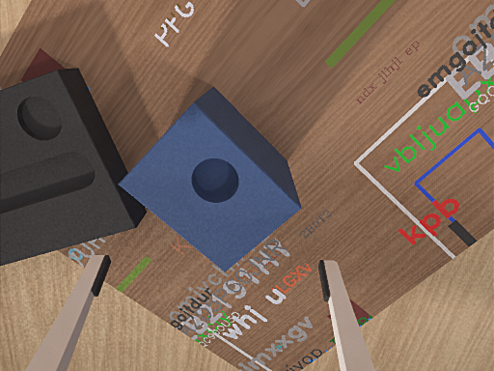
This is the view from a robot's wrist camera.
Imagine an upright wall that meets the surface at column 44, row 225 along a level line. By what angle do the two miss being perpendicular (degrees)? ~0°
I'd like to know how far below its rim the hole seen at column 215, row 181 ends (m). ~0.01 m
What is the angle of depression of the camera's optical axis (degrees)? ~68°
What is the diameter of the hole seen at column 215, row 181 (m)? ~0.02 m
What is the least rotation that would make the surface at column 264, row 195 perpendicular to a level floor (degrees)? ~90°
